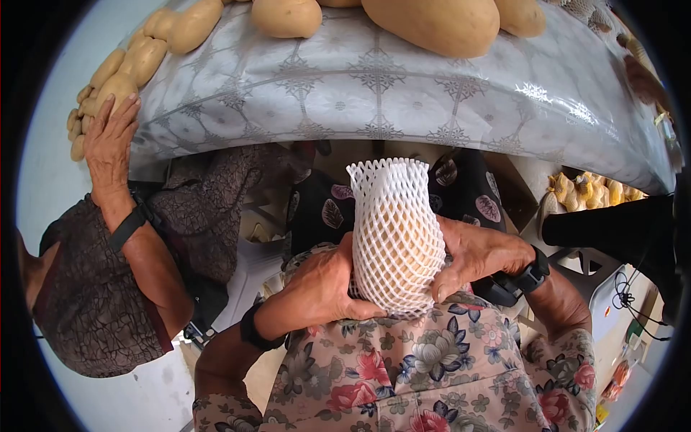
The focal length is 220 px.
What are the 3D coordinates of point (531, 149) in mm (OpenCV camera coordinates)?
(233, -96, 209)

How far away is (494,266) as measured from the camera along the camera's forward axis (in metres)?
0.188

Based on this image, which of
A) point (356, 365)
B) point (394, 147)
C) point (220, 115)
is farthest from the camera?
point (394, 147)

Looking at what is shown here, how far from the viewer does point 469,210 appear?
0.359 meters

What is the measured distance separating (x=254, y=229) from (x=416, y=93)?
96.9cm

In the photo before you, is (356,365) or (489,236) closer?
(356,365)

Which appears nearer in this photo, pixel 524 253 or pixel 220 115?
pixel 524 253

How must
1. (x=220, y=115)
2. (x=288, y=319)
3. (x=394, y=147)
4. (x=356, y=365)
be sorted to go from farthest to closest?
(x=394, y=147)
(x=220, y=115)
(x=288, y=319)
(x=356, y=365)

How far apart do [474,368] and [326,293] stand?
6.21 inches

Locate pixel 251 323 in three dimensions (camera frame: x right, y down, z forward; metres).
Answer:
(-0.111, 0.109, 0.204)

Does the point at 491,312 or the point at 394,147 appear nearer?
the point at 491,312

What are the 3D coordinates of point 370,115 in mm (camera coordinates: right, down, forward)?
(19, -119, 226)

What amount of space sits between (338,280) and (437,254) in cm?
9.7

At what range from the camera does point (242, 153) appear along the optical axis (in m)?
0.474

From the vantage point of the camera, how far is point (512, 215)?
0.739m

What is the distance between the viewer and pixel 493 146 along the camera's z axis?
230 mm

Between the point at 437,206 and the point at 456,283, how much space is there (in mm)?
256

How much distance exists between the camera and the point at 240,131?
26.1 centimetres

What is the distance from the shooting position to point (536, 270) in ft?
0.588

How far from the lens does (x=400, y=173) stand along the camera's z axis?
0.171 meters

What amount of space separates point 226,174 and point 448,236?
472mm

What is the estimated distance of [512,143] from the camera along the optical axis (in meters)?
0.212

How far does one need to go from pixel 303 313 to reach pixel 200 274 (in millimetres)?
312
